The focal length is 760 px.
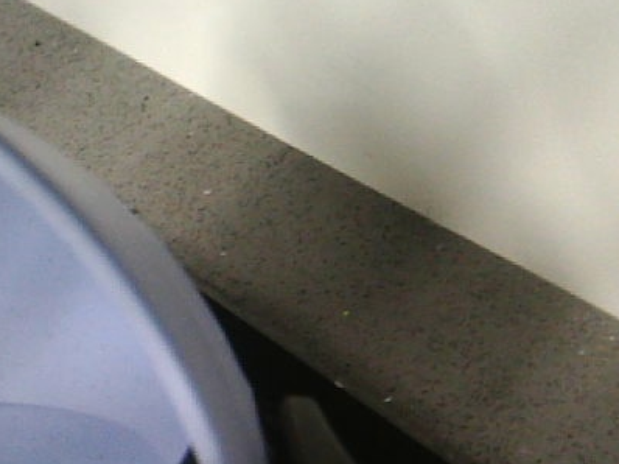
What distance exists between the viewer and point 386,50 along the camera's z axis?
33.8 centimetres

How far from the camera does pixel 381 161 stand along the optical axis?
0.402 metres

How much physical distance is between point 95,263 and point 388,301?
0.965 ft

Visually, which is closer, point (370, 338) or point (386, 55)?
point (386, 55)

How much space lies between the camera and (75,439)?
0.515 ft

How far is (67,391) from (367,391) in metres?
0.217

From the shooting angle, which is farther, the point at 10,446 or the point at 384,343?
the point at 384,343

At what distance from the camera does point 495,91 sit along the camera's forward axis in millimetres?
317

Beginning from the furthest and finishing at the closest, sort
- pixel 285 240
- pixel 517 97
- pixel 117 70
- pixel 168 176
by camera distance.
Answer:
pixel 117 70
pixel 168 176
pixel 285 240
pixel 517 97

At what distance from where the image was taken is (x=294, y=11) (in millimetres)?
355

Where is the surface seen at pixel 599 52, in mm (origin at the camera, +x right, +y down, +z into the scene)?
(100, -62, 274)

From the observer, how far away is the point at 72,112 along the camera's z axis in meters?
0.473

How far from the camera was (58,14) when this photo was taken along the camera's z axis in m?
0.497

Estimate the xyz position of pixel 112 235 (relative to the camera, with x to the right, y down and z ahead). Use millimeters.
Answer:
(-26, 1, 100)

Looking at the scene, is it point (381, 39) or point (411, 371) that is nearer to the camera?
point (381, 39)

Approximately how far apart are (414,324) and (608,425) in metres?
0.094

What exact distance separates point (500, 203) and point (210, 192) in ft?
0.520

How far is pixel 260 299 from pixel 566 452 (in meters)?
0.157

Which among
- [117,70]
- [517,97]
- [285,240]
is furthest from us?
[117,70]

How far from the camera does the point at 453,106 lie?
13.32 inches

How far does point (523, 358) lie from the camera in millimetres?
357

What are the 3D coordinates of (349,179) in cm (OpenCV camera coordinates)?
(2.2, -2.9, 42.5)

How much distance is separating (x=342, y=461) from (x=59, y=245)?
0.259 ft
